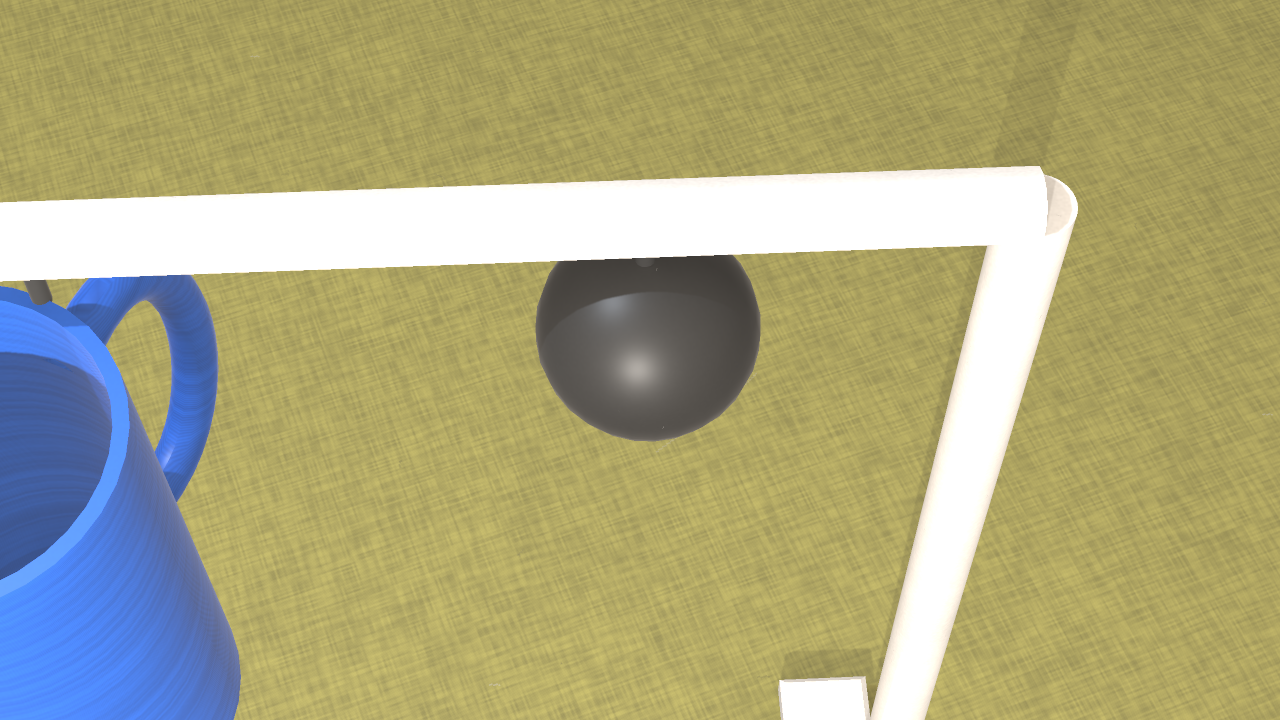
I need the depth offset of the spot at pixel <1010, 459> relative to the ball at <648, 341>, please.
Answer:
approximately 16.3 in
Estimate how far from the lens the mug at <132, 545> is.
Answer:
approximately 14.8 in
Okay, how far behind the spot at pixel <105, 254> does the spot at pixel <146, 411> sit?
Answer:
approximately 17.2 in
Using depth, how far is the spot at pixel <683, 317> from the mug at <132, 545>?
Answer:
approximately 4.2 in
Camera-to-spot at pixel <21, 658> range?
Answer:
approximately 14.6 in
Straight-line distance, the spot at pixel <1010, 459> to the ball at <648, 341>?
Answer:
approximately 17.2 in
